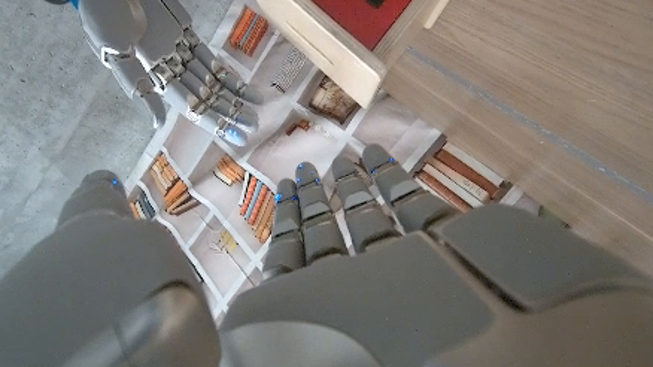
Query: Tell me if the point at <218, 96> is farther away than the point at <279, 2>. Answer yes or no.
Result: Yes.
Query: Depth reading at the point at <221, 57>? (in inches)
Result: About 40.0 inches.
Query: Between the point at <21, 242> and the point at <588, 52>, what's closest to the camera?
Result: The point at <588, 52>.
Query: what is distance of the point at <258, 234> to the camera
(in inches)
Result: About 33.5 inches.
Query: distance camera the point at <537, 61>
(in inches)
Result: About 12.4 inches.
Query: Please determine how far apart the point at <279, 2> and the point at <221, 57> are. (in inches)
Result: About 33.6 inches.
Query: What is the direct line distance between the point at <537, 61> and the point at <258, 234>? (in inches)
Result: About 26.9 inches.
